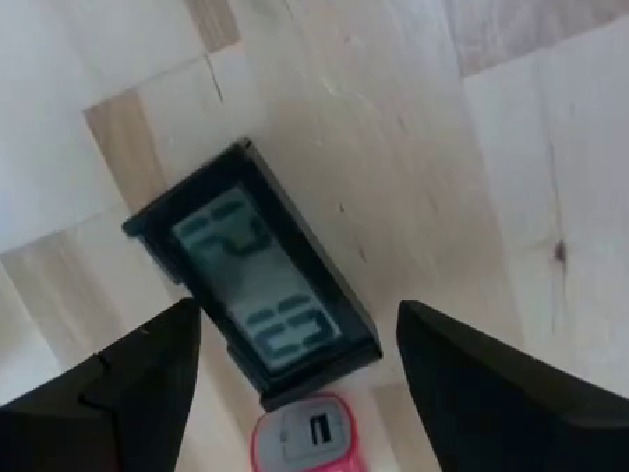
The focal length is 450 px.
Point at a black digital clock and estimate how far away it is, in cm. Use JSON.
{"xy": [226, 240], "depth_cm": 10.7}
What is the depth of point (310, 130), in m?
0.109
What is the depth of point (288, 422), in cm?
12.2
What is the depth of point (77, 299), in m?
0.131
